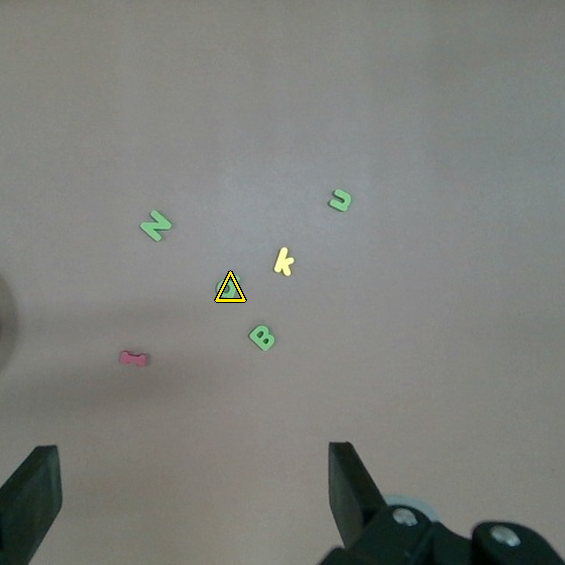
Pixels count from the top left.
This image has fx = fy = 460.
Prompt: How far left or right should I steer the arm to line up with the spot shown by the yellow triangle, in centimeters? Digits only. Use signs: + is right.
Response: +2.2

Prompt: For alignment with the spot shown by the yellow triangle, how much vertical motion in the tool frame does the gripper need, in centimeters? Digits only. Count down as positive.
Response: -0.6

